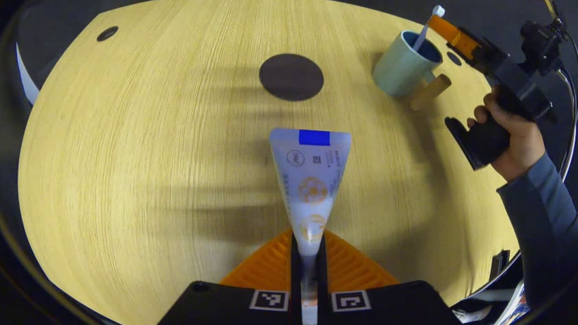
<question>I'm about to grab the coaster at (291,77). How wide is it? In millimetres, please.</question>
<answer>I'd estimate 104 mm.</answer>
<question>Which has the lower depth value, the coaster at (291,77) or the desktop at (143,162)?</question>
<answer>Closer: the desktop</answer>
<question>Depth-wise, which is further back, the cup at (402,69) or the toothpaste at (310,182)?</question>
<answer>Probably the cup.</answer>
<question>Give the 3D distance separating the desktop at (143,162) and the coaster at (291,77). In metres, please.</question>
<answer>Estimated: 0.254 m.</answer>
